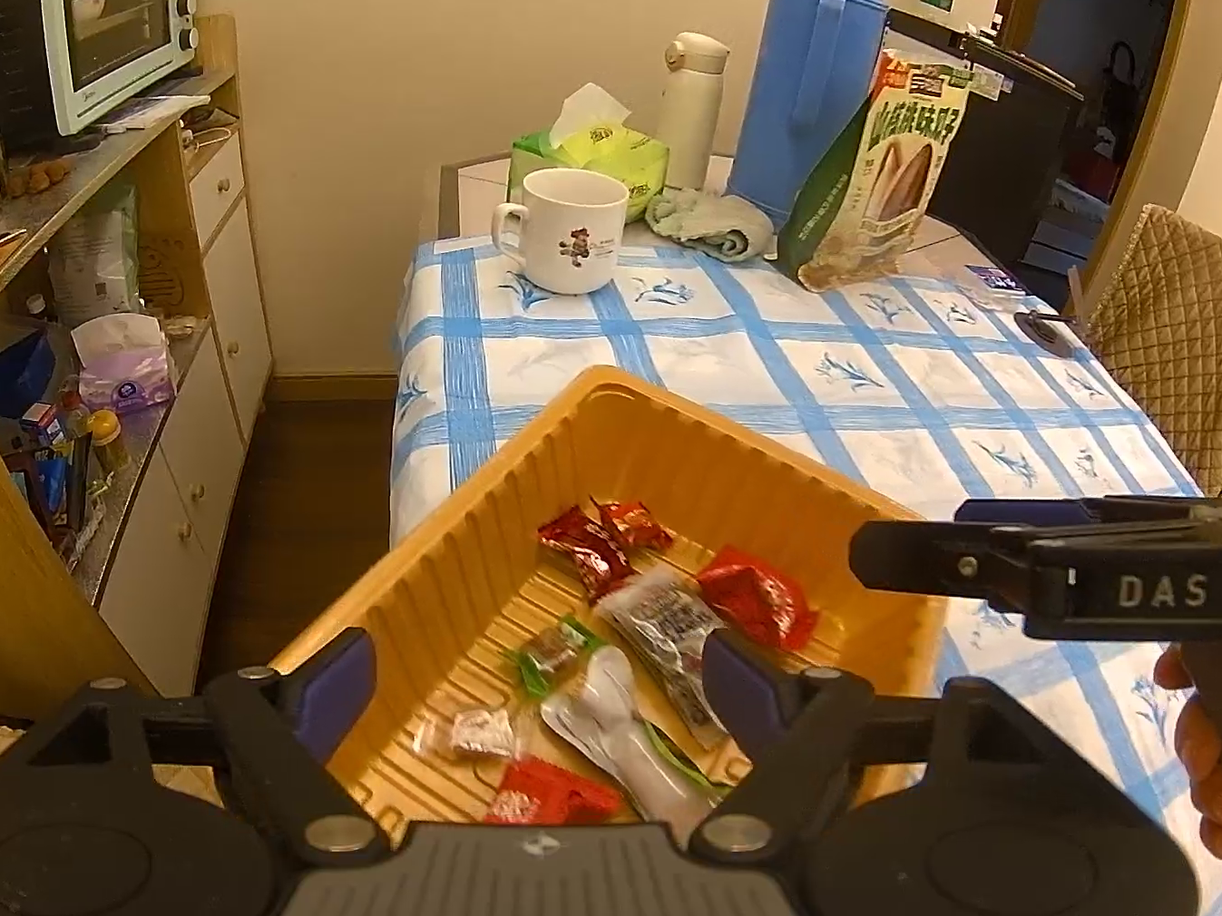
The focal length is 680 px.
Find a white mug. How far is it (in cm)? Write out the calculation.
Location: (567, 233)
Endpoints: (491, 217), (621, 242)
Apparent size = √((621 - 491)² + (242 - 217)²) = 132 px
Actual size ≈ 10.1 cm
Depth = focal length × actual size / apparent size = 680 × 10.1 / 132 = 52.0 cm
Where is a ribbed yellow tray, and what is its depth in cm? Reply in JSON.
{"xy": [474, 490], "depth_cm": 28.7}
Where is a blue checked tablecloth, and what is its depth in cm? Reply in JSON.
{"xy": [875, 374], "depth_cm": 50.5}
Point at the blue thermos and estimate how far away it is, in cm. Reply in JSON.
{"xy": [812, 74], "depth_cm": 53.0}
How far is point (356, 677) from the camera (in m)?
0.123
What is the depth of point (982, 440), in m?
0.462
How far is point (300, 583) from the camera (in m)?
1.155
